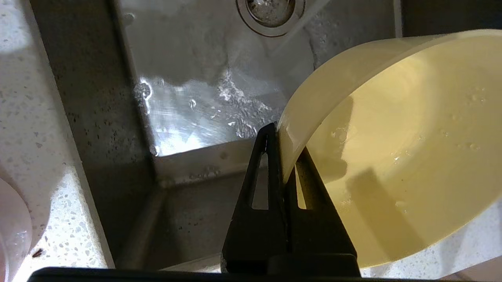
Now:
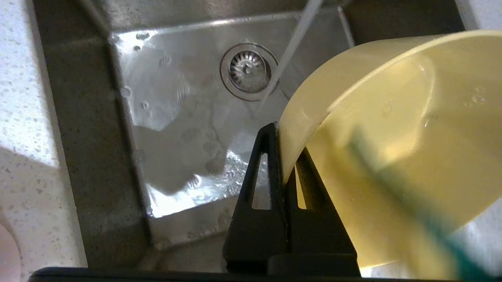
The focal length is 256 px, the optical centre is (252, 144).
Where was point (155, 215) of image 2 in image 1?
[159, 154]
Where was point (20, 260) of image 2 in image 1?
[29, 214]
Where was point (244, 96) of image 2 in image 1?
[261, 29]
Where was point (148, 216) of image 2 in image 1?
[152, 155]
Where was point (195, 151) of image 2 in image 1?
[203, 90]
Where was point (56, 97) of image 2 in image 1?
[43, 27]
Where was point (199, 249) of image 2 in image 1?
[204, 191]
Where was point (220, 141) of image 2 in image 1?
[231, 81]
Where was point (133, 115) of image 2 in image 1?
[133, 43]
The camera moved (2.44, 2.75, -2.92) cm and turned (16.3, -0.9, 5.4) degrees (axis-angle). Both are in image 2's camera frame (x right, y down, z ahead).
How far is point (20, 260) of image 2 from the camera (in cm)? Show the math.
Match in image 1: (29, 214)
Lens distortion: small
Without the rotation = (29, 214) rotated by (-16.3, 0.9, -5.4) degrees = (17, 324)
Parallax in y = 324 - 260 = 64 px
Pixels from centre = 324 - 144 = 180 px
Depth = (focal length × move down - pixels from centre × move ahead) / parallax = (256 × 2.75 - 180 × (-2.92)) / 64 = (704 - (-525.6)) / 64 = 1229.6 / 64 = 19.2 cm
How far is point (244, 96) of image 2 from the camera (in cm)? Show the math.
Match in image 1: (261, 29)
Lens distortion: small
Without the rotation = (261, 29) rotated by (-16.3, 0.9, -5.4) degrees = (257, 108)
Parallax in x = 257 - 244 = 13 px
Pixels from centre = 257 - 252 = 5 px
Depth = (focal length × move right - pixels from centre × move ahead) / parallax = (256 × 2.44 - 5 × (-2.92)) / 13 = (624.64 - (-14.6)) / 13 = 639.24 / 13 = 49.2 cm
